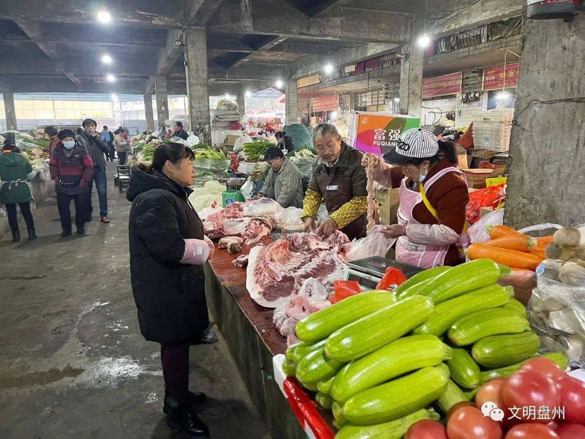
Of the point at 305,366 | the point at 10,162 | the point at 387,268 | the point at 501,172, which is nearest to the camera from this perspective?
the point at 305,366

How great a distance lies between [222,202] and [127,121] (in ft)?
133

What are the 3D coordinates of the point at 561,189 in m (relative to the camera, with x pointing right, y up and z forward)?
(1.55, 0.17, 2.33)

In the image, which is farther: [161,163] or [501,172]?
[501,172]

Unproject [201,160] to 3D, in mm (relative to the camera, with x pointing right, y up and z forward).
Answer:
(-1918, 1242, 8570)

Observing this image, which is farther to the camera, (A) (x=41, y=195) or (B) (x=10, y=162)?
(A) (x=41, y=195)

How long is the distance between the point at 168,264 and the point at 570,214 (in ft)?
7.97

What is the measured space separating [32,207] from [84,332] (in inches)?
302

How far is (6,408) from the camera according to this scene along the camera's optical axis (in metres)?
3.21

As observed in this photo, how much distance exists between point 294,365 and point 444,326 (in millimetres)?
528

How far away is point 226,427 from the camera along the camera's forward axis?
299cm

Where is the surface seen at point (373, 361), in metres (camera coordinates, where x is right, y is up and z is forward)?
(0.23, -0.41, 1.17)

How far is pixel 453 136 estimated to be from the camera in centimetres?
883

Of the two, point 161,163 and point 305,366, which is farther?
point 161,163

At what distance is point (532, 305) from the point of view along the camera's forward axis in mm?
1573

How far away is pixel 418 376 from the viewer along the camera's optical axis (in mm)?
1133

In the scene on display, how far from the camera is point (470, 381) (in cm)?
120

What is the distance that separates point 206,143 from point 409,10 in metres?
6.45

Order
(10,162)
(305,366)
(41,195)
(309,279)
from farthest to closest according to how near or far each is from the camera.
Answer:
(41,195) > (10,162) > (309,279) > (305,366)

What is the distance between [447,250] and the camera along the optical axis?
281cm

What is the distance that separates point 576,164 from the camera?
2.25 m

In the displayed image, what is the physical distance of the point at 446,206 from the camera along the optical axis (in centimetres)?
264

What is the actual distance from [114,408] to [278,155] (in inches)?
132
